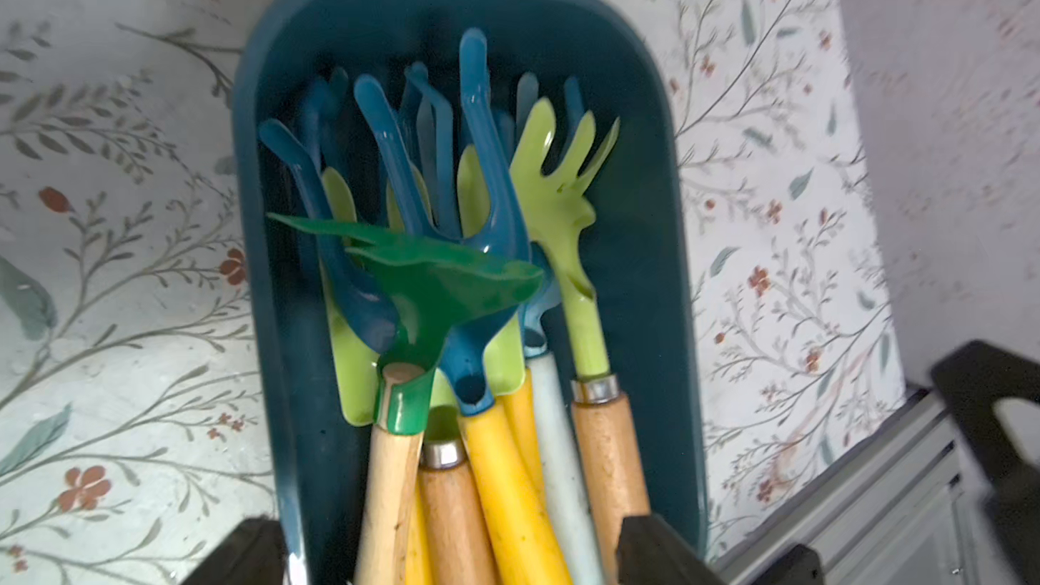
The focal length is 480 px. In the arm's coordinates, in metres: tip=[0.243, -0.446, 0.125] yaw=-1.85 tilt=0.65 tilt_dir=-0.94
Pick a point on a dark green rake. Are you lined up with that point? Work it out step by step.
Dark green rake: at (442, 276)
Where the gripper would land if it went straight down: (377, 443)
Error right in the image ≈ 0.015 m
Error up in the image ≈ 0.051 m
Image right, in the arm's axes = (cos(yaw), sin(yaw)) = (cos(-1.85), sin(-1.85)) = (-0.276, -0.961)
Image up, in the arm's axes = (-sin(yaw), cos(yaw)) = (0.961, -0.276)
Move = error right * image right + error up * image up = 0.015 * (-0.276, -0.961) + 0.051 * (0.961, -0.276) = (0.045, -0.028) m
Target = tip + move = (0.243, -0.446) + (0.045, -0.028) = (0.288, -0.474) m
Distance to move = sqrt(0.045^2 + (-0.028)^2) = 0.053 m
Lined up (within 0.02 m)? 0.053 >= 0.02, so no
